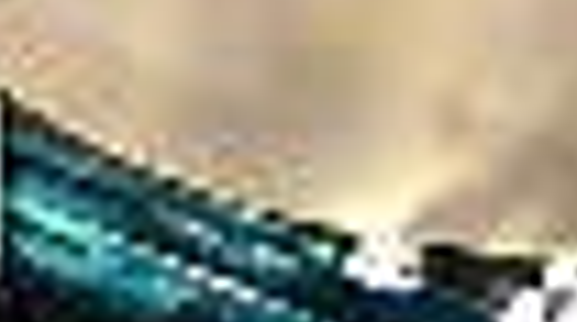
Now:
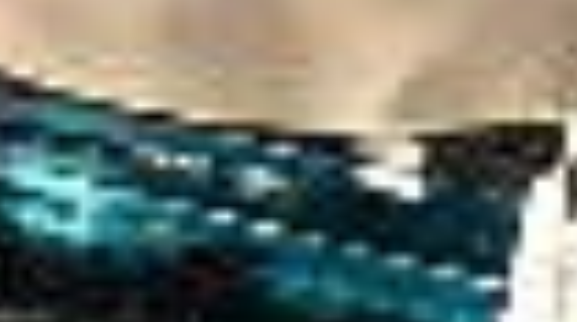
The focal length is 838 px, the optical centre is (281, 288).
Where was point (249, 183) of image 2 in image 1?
[253, 258]
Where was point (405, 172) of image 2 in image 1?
[398, 272]
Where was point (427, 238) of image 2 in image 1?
out of view
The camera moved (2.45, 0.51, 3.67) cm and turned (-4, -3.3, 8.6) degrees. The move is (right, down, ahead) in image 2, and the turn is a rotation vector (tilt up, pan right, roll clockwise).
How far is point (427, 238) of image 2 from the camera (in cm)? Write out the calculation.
Match in image 1: out of view, so can't triangulate
Depth by eye ≈ 39.9 cm
